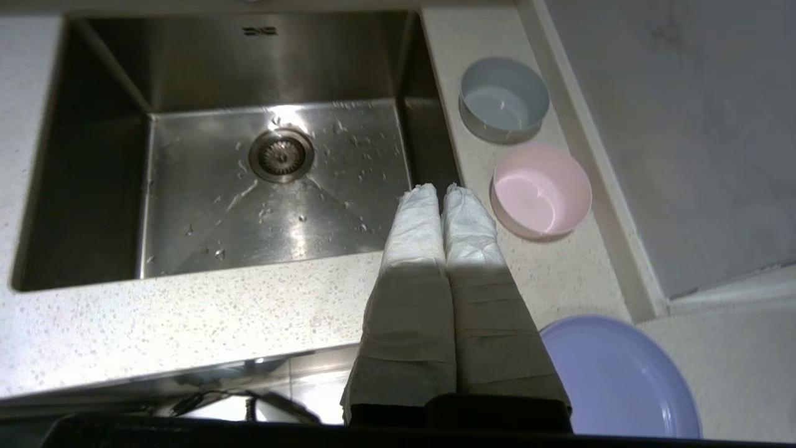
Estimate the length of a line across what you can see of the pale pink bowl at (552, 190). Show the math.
Physical size ≈ 11.9 cm
Endpoints: (492, 190), (591, 190)
Size in pixels = 591 − 492 = 99 px
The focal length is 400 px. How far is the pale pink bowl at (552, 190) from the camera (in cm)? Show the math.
Depth = focal length × physical size ÷ size in pixels = 400 × 11.9 ÷ 99 = 48.1 cm
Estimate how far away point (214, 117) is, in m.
0.770
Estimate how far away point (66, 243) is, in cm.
50.0
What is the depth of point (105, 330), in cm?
40.2
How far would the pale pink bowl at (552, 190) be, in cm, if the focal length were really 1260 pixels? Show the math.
Depth = focal length × physical size ÷ size in pixels = 1260 × 11.9 ÷ 99 = 151.5 cm
